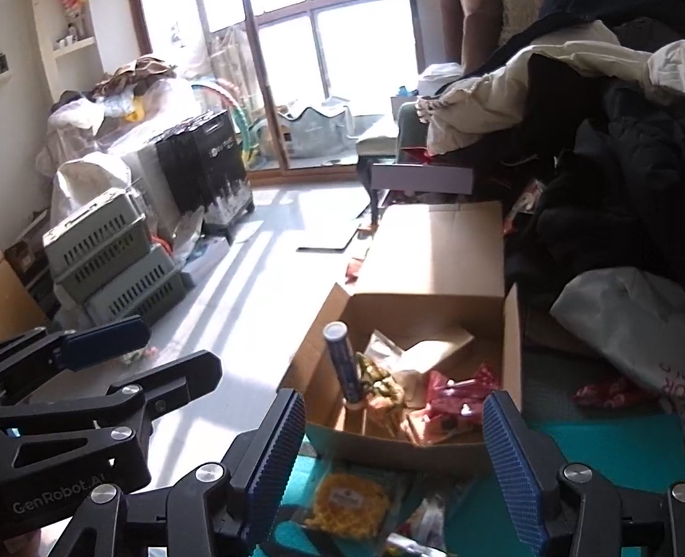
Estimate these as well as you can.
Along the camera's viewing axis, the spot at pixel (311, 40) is two hundred sixty-nine centimetres out.
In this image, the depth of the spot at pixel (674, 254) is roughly twenty-nine centimetres.
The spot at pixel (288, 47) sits two hundred eighty centimetres from the camera.
